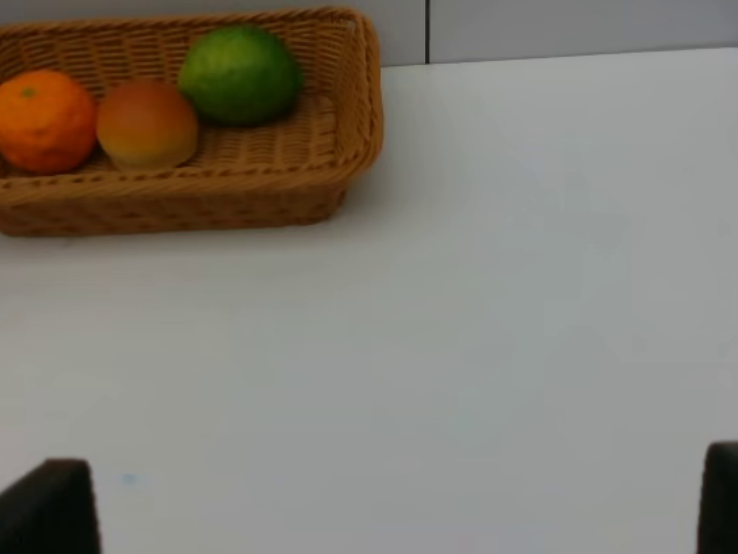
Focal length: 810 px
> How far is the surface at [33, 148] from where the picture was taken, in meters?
about 0.542 meters
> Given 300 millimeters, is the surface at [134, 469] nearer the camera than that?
no
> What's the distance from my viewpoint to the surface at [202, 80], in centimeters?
about 56.2 centimeters
